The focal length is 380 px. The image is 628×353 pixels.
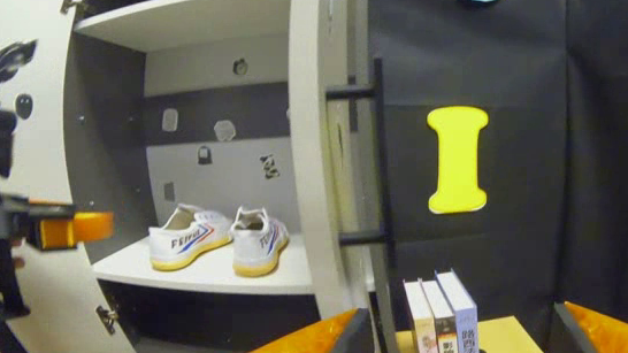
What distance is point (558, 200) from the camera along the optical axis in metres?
0.833

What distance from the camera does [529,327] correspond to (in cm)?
88.9

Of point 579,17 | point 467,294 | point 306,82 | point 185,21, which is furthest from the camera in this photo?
point 579,17

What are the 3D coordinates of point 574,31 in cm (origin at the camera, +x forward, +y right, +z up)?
(76.2, 69.9, 47.2)

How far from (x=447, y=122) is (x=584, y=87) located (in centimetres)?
40.8

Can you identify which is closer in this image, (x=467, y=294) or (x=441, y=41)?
(x=467, y=294)

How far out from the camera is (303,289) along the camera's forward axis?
1.570ft

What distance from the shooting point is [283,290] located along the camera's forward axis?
1.583 feet

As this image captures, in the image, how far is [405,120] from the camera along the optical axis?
83.0 cm

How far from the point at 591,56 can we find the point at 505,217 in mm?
554

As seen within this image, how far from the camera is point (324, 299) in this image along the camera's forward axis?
193mm

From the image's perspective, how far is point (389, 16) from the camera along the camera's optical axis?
0.822m

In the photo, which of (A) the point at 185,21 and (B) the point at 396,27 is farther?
(B) the point at 396,27

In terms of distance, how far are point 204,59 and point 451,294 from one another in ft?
2.325

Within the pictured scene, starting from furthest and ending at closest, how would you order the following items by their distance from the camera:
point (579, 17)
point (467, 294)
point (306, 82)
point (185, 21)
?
point (579, 17)
point (185, 21)
point (467, 294)
point (306, 82)

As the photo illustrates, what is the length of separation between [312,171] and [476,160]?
76.3 cm

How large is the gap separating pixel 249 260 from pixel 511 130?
716 mm

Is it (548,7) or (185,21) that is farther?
(548,7)

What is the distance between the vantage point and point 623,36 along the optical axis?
22.61 inches

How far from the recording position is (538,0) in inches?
30.74

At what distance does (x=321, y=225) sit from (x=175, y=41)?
69.7 cm

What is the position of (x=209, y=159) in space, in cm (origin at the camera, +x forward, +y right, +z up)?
(77.7, -23.0, 3.7)

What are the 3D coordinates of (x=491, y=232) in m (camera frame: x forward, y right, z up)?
(0.850, 0.443, -0.172)
